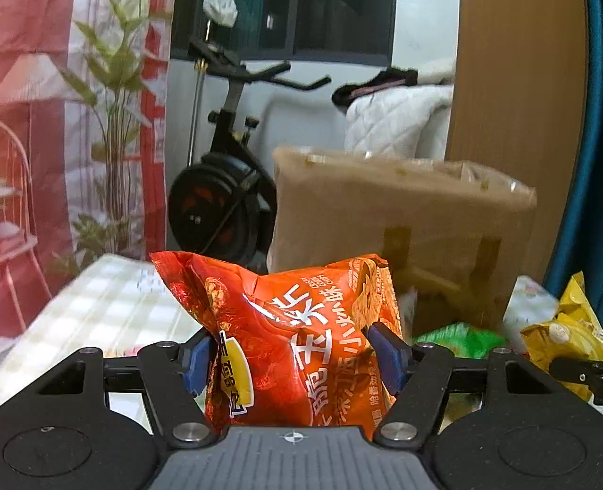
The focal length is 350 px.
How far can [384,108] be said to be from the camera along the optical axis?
808mm

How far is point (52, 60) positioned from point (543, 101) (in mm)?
1122

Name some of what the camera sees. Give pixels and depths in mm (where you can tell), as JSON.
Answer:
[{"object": "orange snack bag", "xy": [297, 331], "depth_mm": 119}, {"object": "yellow bag", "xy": [562, 336], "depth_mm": 230}, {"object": "green bag", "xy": [458, 341]}, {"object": "exercise bike", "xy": [227, 190], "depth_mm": 1236}, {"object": "checked table", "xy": [104, 303], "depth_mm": 447}]

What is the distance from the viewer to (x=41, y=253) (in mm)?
728

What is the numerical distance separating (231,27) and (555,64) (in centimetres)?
141.2

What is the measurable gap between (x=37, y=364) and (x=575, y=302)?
0.571 metres

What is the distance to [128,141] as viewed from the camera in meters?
0.903

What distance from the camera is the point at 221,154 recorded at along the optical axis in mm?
1231

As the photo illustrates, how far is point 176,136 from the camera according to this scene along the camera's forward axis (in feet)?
4.452

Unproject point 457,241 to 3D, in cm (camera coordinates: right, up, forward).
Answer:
(15.0, 0.3, 31.2)

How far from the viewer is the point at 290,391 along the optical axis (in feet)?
0.364

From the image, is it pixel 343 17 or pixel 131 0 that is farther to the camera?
pixel 343 17

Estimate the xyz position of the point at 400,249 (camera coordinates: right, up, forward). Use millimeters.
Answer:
(96, -5, 328)

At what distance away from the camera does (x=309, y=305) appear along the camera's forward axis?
12.8 centimetres

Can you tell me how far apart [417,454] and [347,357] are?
0.067m

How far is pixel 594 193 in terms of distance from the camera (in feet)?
1.708

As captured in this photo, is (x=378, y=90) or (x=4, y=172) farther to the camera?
(x=378, y=90)

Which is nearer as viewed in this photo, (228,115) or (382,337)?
(382,337)
